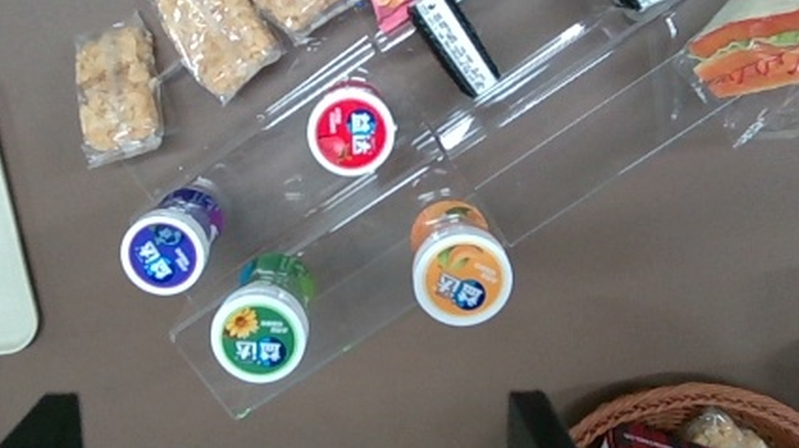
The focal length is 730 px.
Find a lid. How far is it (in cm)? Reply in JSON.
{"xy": [260, 328], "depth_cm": 41.7}
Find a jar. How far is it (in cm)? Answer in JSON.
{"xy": [462, 266], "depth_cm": 40.2}
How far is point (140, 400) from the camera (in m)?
0.680
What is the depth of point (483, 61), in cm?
47.1
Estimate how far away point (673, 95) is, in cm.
60.7
